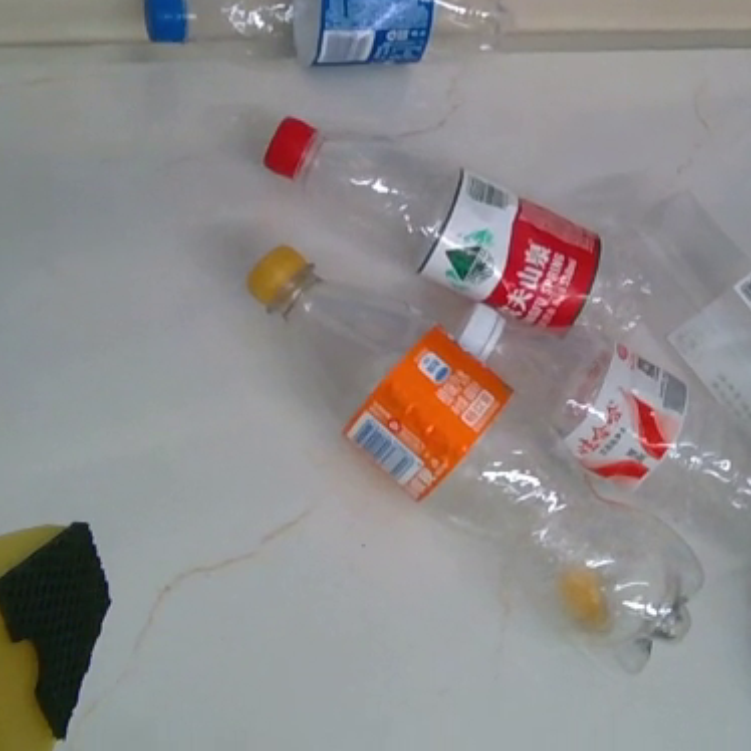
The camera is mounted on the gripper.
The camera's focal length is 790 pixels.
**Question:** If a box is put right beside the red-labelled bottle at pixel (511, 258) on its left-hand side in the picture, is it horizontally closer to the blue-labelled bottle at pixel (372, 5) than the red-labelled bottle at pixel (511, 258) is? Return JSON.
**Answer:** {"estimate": "yes"}

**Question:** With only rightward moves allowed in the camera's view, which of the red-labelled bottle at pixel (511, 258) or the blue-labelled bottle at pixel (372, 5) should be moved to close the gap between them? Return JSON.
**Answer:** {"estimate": "the blue-labelled bottle"}

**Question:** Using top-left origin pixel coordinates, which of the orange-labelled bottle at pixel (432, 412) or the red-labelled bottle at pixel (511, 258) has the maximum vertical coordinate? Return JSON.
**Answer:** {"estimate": "the orange-labelled bottle"}

